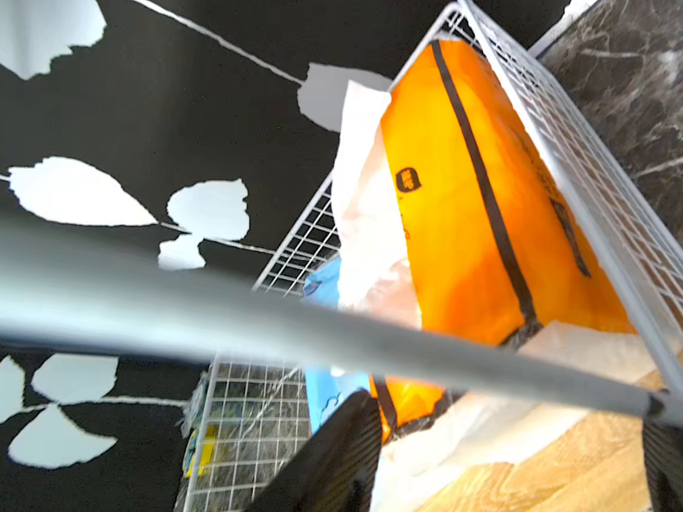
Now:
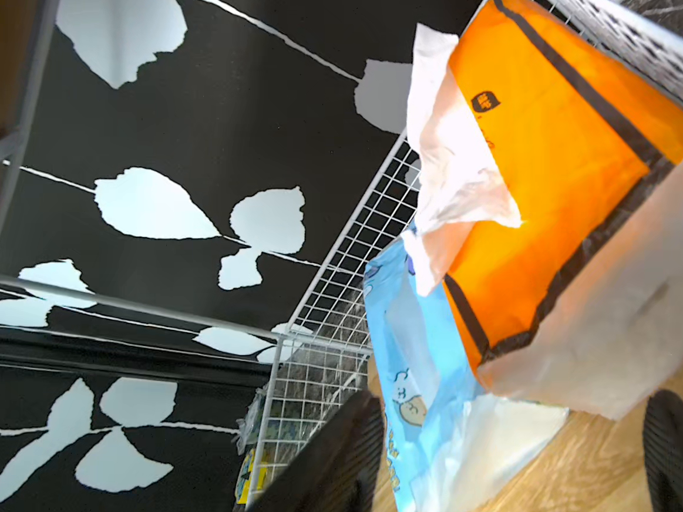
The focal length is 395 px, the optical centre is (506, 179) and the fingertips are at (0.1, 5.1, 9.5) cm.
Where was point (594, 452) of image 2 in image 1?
[496, 486]
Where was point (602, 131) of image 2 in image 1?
[496, 263]
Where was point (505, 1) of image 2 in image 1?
[443, 50]
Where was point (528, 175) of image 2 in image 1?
[433, 282]
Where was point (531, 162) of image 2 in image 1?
[438, 267]
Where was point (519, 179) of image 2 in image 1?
[426, 283]
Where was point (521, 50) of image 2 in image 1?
[447, 128]
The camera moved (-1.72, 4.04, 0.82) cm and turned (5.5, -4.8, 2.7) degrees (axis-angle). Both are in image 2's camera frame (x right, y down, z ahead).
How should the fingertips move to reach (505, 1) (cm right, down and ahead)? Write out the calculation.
Same point in image 1: (443, 50)
Lens distortion: small
With the camera's turn undone = (443, 50) rotated by (-5.5, 4.8, -2.7) degrees = (473, 94)
Shift in y = 94 - 1 = 93 px
Pixels from centre = 94 - 179 = -85 px
Depth = (focal length * move down - pixels from centre * move ahead) / shift = (395 * 4.04 - (-85) * 0.82) / 93 = (1595.8 - (-69.7)) / 93 = 1665.5 / 93 = 17.9 cm
Right of the camera ≈ -0.1 cm
Down from the camera ≈ -7.6 cm
Offset = (right, down, depth) - fingertips = (-0.1, -7.6, 17.9) - (0.1, 5.1, 9.5) = (-0.2, -12.7, 8.4) cm
Would the fingertips close on that exact spot? no
